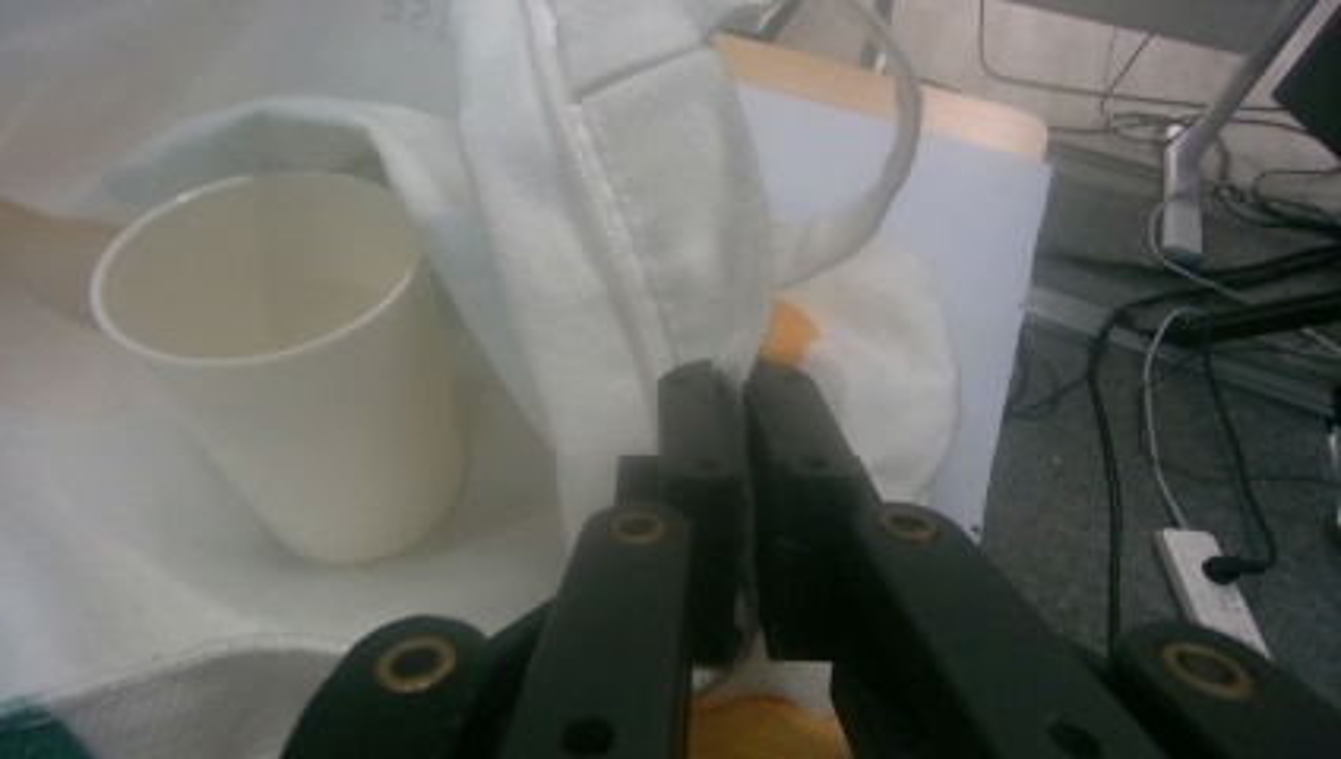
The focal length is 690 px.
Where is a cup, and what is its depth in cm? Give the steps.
Position in the image: (264, 286)
Endpoints: (193, 194), (450, 503)
Size in pixels = √((450 − 193)² + (503 − 194)²) = 402 px
True size ≈ 11.0 cm
Distance = focal length × true size / size in pixels = 690 × 11.0 / 402 = 18.9 cm
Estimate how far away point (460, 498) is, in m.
0.228
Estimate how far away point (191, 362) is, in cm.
13.1
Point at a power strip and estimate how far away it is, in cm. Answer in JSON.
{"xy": [1212, 602], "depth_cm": 88.6}
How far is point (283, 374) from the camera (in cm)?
13.7
